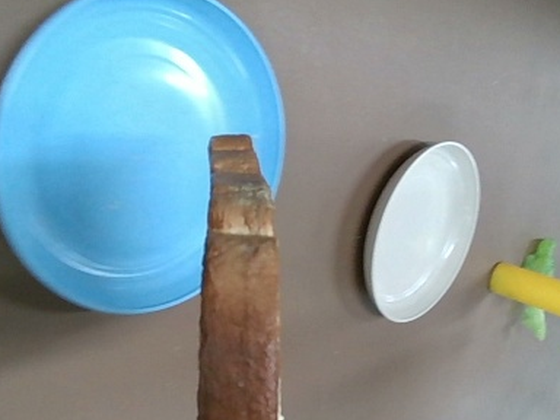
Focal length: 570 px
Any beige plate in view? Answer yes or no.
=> yes
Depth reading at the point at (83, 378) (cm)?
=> ~37.7cm
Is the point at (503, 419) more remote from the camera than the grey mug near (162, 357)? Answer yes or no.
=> grey mug not found
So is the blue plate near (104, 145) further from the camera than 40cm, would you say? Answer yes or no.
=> no
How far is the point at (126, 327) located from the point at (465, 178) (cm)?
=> ~42.9cm
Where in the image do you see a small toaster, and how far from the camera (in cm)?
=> small toaster not found
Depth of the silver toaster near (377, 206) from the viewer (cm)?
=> not visible
